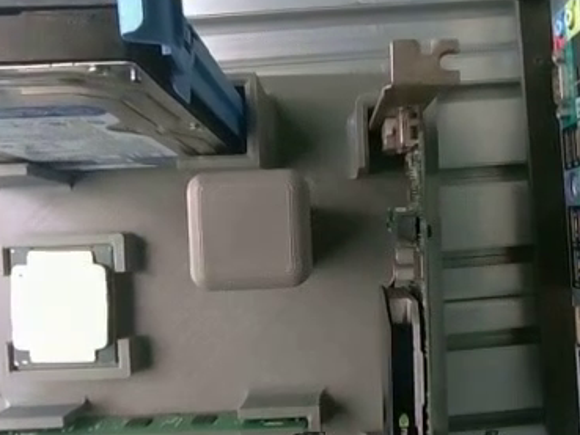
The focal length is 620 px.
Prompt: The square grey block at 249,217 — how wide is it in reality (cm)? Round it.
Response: 3 cm

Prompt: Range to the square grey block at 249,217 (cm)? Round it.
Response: 15 cm

